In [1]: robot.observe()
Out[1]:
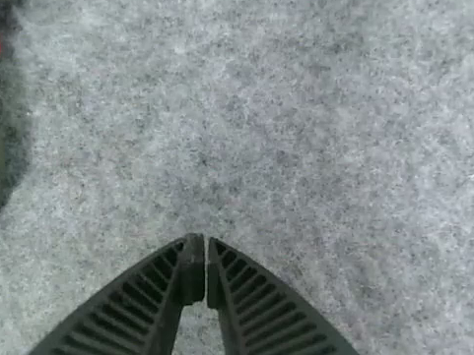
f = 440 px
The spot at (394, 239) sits five inches from the camera.
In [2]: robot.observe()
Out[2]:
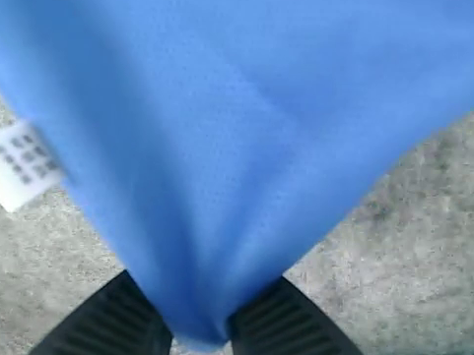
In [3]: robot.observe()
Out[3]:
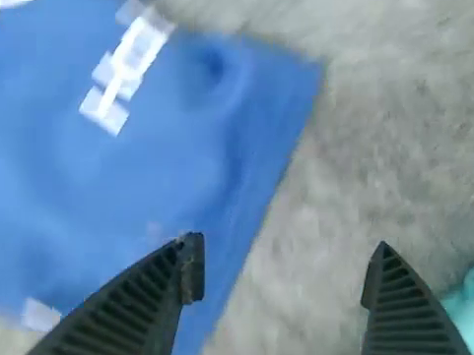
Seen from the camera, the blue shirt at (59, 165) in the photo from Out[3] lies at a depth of eight inches.
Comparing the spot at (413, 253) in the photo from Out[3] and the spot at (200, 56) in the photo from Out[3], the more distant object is the spot at (413, 253) in the photo from Out[3].
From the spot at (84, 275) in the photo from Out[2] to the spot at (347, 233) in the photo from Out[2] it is five inches.
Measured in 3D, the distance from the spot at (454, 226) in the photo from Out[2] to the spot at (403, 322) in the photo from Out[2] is two inches.
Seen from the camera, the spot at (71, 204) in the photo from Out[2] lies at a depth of seven inches.
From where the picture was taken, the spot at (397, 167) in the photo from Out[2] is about six inches away.
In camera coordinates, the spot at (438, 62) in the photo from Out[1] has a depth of six inches.
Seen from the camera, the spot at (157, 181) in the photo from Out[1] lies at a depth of six inches.
